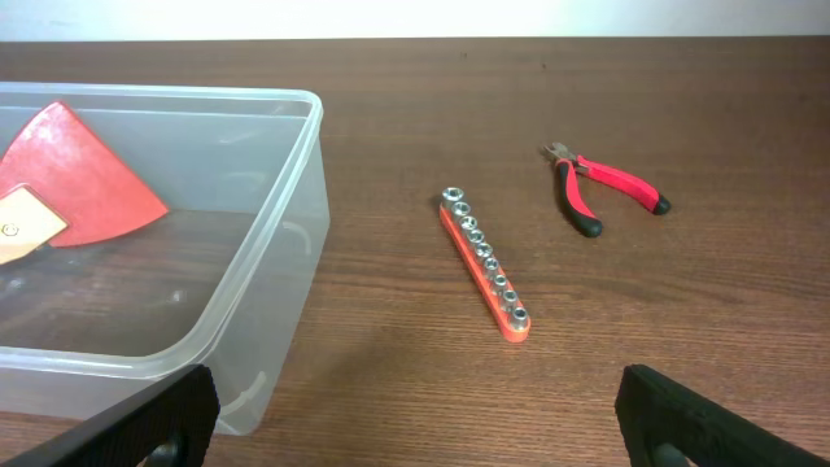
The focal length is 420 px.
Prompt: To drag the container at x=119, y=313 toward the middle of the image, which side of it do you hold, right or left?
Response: right

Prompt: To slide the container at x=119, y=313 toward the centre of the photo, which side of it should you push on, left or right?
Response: left

